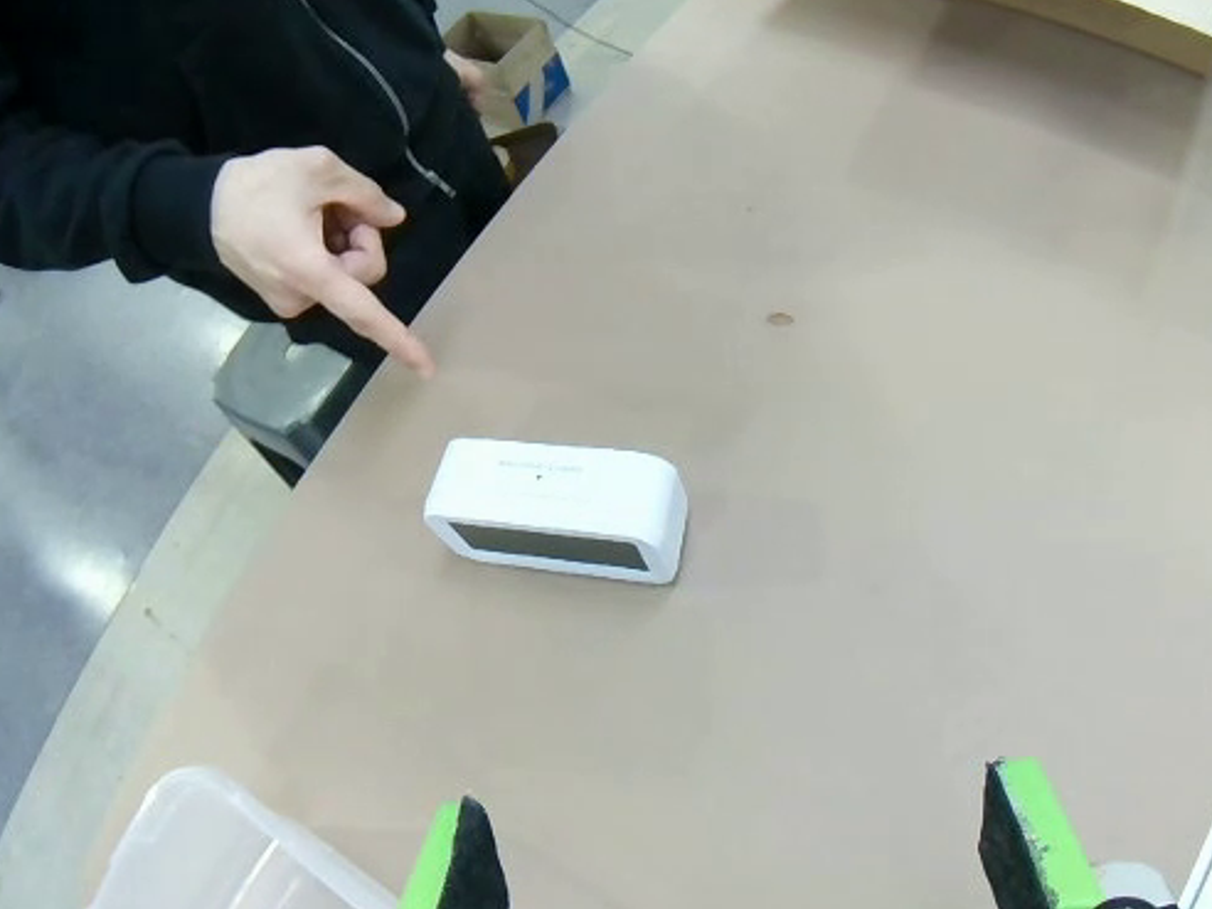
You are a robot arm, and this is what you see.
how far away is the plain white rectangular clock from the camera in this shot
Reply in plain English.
Roughly 0.450 m.
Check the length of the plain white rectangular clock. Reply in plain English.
It's about 0.140 m long.
